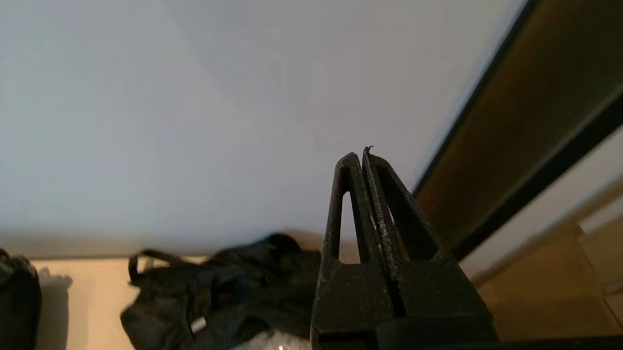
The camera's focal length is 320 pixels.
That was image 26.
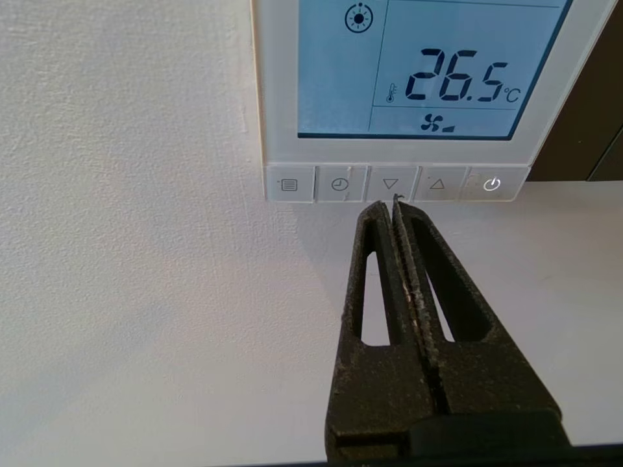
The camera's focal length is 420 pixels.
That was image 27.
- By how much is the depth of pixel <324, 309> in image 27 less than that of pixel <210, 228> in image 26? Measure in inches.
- 19.4 in
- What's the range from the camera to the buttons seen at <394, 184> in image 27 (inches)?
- 5.0 in
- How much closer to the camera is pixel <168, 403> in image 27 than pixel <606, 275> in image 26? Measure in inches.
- 52.2 in
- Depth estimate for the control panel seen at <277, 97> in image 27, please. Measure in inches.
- 4.1 in
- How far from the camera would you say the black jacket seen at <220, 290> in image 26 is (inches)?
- 27.3 in
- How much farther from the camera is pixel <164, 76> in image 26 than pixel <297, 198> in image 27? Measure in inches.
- 10.9 in
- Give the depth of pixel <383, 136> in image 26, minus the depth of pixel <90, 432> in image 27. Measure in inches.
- 9.5 in
